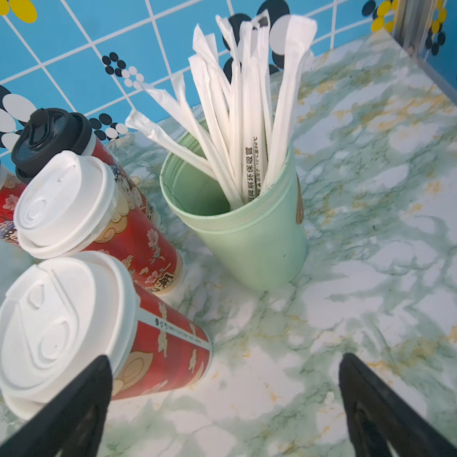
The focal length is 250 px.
Distance the end effector must still advance to draw even with the white-lidded red paper cup at <75, 311>? In centimeters, please. Use a full sentence.
Projected onto the approach axis, the distance from the fingertips to the white-lidded red paper cup at <75, 311> comes to 3.9 cm.
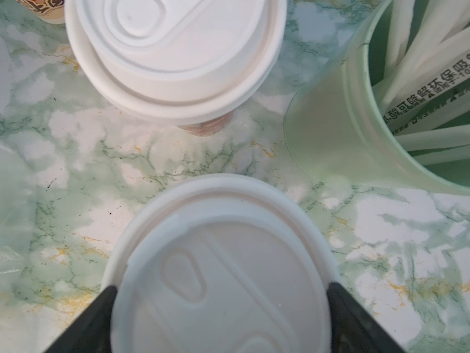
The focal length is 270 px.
Distance the end effector must still advance to draw even with the white-lidded cup at <175, 5>? In centimeters, please. Use a full sentence.
Projected onto the approach axis, the distance from the fingertips to the white-lidded cup at <175, 5> comes to 4.9 cm.
